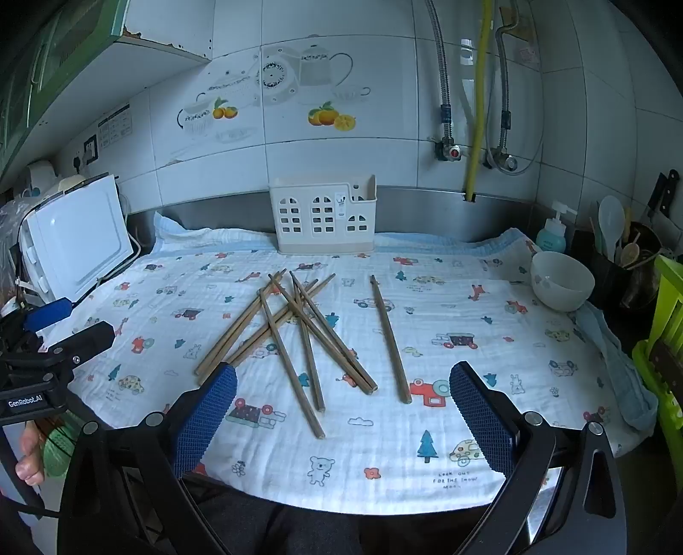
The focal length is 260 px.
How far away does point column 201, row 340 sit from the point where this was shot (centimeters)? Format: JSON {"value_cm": 30.7}
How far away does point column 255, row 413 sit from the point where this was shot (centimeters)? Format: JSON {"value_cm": 22.2}
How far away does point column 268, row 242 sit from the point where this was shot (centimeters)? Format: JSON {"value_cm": 55.2}
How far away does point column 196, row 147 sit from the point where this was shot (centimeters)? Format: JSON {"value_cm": 49.4}
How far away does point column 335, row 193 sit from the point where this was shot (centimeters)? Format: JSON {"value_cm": 43.1}
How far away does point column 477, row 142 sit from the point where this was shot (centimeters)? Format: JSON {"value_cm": 43.7}
